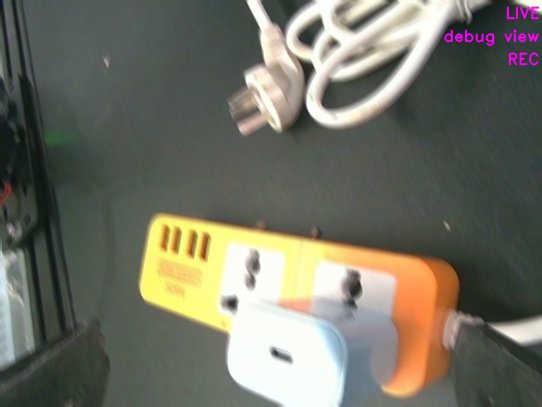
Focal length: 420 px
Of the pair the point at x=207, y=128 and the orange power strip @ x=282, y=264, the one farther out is the point at x=207, y=128.
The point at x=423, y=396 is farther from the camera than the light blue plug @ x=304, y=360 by 2 inches.
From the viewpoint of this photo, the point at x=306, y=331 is 5 inches away.
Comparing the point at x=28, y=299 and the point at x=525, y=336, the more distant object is the point at x=28, y=299.
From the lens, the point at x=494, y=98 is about 7 inches away.
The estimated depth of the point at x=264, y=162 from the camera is 9 inches.
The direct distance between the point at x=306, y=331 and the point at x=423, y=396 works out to 3 inches.
